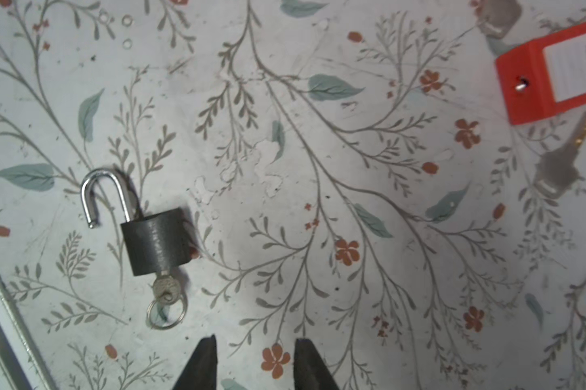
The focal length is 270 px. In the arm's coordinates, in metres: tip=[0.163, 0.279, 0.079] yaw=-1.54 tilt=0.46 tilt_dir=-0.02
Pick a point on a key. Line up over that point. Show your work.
Key: pixel (502, 11)
Spot straight below the gripper: (250, 291)
Gap right in the picture ~ 0.147 m
Gap up in the picture ~ 0.152 m
Picture right, in the arm's axes = (cos(yaw), sin(yaw)) = (cos(-1.54), sin(-1.54)) = (0.031, -1.000)
Picture up, in the arm's axes = (-sin(yaw), cos(yaw)) = (1.000, 0.031)
Move = gap right * picture right + gap up * picture up = 0.147 * (0.031, -1.000) + 0.152 * (1.000, 0.031) = (0.157, -0.142) m
Target = tip + move = (0.163, 0.279) + (0.157, -0.142) = (0.320, 0.137) m
Distance to move = sqrt(0.157**2 + (-0.142)**2) = 0.212 m
Lined up before the move (within 0.02 m)? 0.212 >= 0.02, so no
